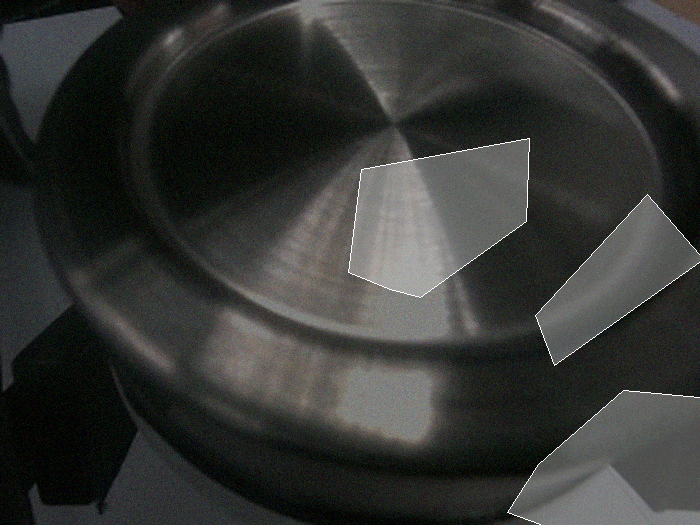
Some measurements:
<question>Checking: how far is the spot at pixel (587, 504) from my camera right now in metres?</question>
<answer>0.173m</answer>
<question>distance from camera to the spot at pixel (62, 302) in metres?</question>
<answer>0.206m</answer>
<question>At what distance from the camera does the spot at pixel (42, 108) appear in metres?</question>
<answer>0.288m</answer>
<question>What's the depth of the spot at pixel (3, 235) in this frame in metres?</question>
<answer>0.227m</answer>
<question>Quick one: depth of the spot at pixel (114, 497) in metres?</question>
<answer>0.161m</answer>
